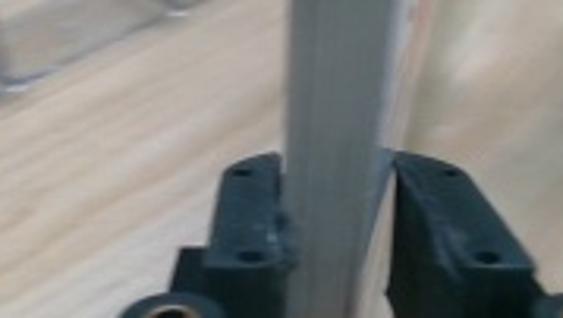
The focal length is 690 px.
Prompt: Which sits further from the lens, the spot at pixel 366,67 or the spot at pixel 196,39? Reply in plain English.
Response: The spot at pixel 196,39.

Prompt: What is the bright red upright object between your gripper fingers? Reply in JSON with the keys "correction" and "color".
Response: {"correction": "The upright object between your fingers is not bright red.", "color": "grey"}

Prompt: how much behind the spot at pixel 457,215 is the spot at pixel 234,42
Reply in plain English.
Response: Around 19.8 centimetres deeper.

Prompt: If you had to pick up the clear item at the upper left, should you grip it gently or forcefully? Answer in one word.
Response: Gently

Prompt: How far is the spot near 344,111 to the spot at pixel 272,193? Reply in plain English.
Response: Somewhere around 2.0 centimetres.

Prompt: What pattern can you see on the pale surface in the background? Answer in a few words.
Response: Streaky wood grain

Prompt: How far does the camera sit from the spot near 344,111? Reply in plain English.
Response: About 7.3 centimetres.

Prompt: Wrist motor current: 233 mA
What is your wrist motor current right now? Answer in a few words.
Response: 233 mA

